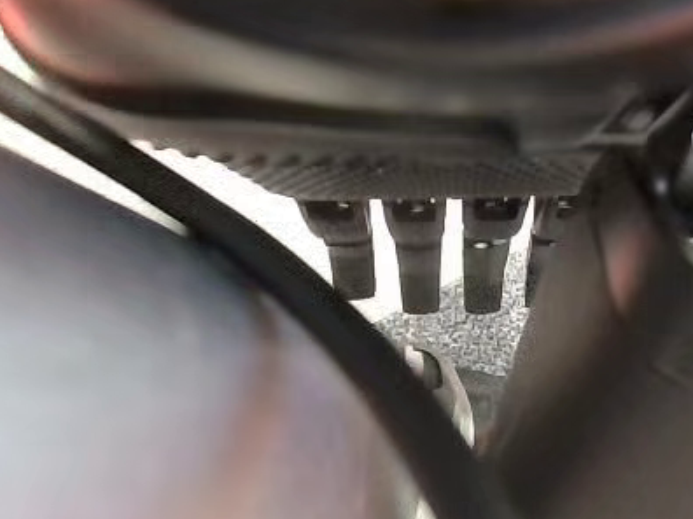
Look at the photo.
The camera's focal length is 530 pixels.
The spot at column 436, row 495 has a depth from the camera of 0.07 m.
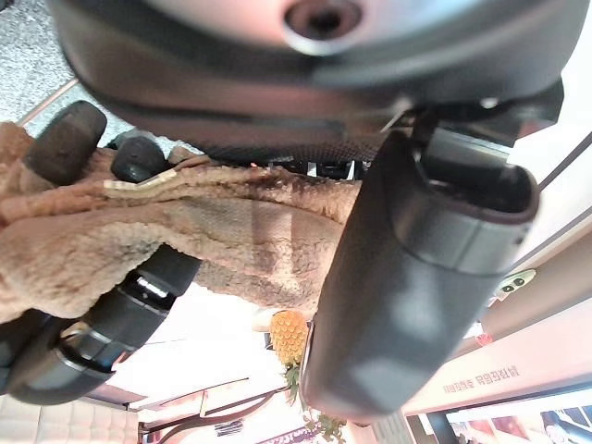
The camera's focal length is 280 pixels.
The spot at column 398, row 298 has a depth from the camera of 0.06 m.
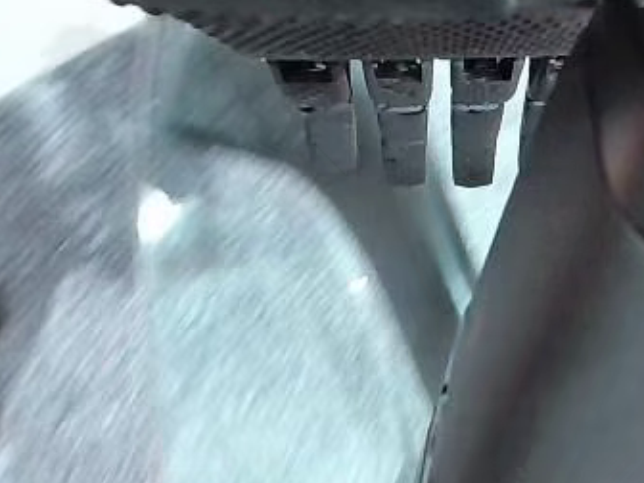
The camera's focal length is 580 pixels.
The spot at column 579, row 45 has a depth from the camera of 0.06 m.
